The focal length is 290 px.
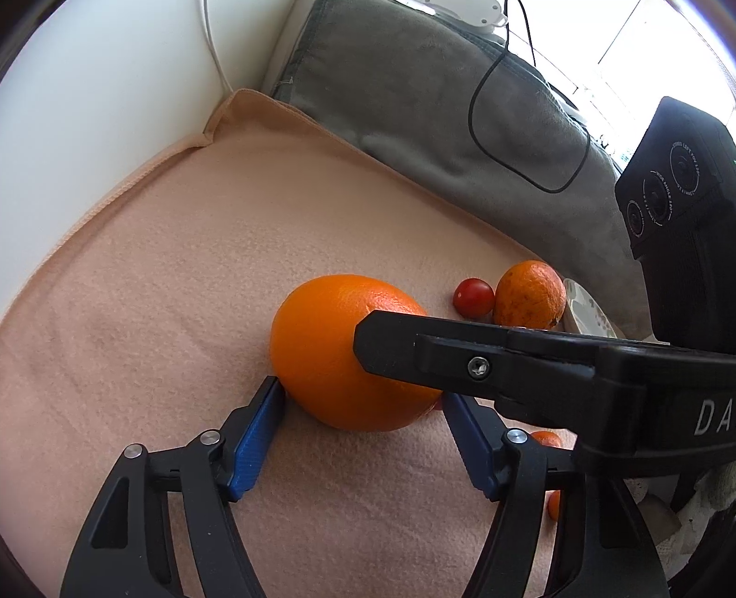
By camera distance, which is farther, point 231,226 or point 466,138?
point 466,138

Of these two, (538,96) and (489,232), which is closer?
(538,96)

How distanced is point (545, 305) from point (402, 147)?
0.21m

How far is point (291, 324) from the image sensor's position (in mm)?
97

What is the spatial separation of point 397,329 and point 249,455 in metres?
0.06

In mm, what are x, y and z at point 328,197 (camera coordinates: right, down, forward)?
(-32, -83, 222)

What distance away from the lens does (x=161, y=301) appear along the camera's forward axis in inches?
4.42

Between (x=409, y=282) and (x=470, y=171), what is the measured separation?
16.8 centimetres

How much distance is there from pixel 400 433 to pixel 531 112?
0.999 feet

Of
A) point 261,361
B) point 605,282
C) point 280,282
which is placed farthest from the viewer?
point 605,282

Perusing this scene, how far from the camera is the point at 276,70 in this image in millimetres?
223

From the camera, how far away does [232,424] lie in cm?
7.7

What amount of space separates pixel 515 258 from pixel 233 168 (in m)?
0.32

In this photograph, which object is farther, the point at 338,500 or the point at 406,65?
the point at 406,65

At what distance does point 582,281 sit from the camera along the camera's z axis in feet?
1.18

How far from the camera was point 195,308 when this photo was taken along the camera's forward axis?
0.12 metres

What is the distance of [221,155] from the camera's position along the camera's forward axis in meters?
0.20

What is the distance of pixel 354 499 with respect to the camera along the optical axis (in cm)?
9.9

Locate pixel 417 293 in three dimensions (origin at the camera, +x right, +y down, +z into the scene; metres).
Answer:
(0.035, -0.004, 0.200)

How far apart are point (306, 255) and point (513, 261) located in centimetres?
25.7

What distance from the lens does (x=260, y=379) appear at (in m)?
0.12

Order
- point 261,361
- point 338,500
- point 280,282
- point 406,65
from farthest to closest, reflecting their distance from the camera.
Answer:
point 406,65
point 280,282
point 261,361
point 338,500

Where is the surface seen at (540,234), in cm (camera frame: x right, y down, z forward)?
(21.5, -8.1, 30.3)
